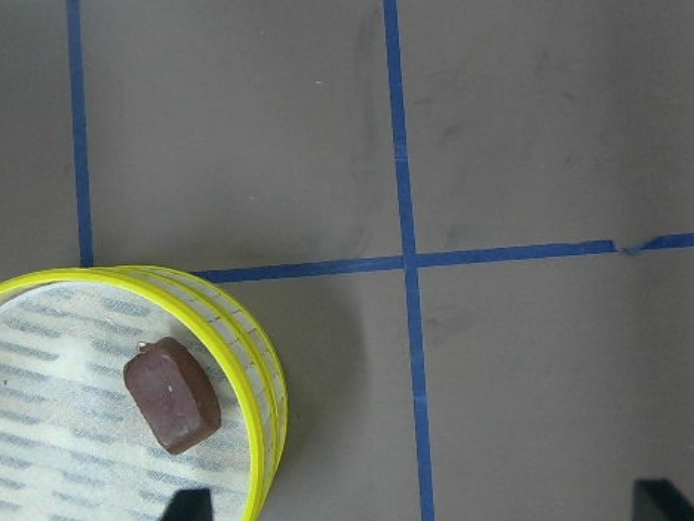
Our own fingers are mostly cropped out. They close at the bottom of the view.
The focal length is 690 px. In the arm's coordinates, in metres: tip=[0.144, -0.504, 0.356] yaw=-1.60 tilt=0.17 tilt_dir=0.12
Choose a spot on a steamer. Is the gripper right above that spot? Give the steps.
Steamer: at (260, 379)
Spot straight below the gripper: (397, 358)
Gap right in the picture ≈ -0.089 m
Gap up in the picture ≈ -0.005 m
Picture right, in the arm's axes = (cos(yaw), sin(yaw)) = (cos(-1.60), sin(-1.60)) = (-0.029, -1.000)
Picture up, in the arm's axes = (-sin(yaw), cos(yaw)) = (1.000, -0.029)
Move = gap right · picture right + gap up · picture up = -0.089 · (-0.029, -1.000) + (-0.005) · (1.000, -0.029) = (-0.002, 0.089) m
Target = tip + move = (0.144, -0.504) + (-0.002, 0.089) = (0.142, -0.415) m
Length of the move = √((-0.002)² + 0.089²) = 0.089 m
Lined up (within 0.02 m)? 0.089 ≥ 0.02, so no
